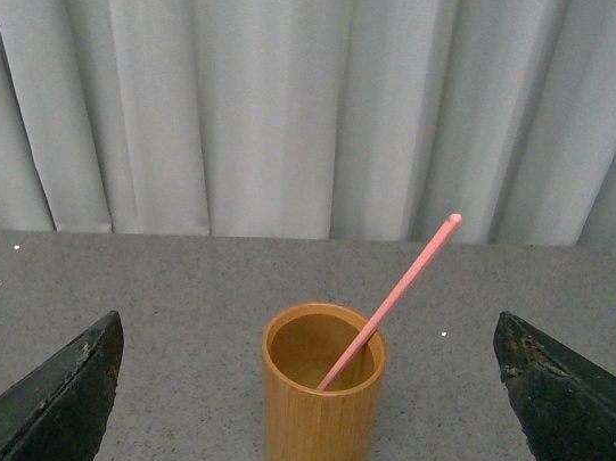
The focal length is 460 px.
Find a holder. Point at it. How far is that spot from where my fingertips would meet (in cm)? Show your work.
Where the fingertips would meet: at (297, 323), depth ≈ 10.0 cm
Holder: at (321, 404), depth ≈ 27.3 cm
Forward = object depth - fingertip depth = 27.3 - 10.0 = 17.3 cm
Right of the fingertips ≈ 2.8 cm
Down from the fingertips ≈ 8.8 cm
Straight-line distance = √(forward² + right² + down²) = √(17.3² + 2.8² + 8.8²) = 19.6 cm
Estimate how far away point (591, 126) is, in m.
0.560
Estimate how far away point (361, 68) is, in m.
0.557
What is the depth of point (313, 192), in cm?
61.0
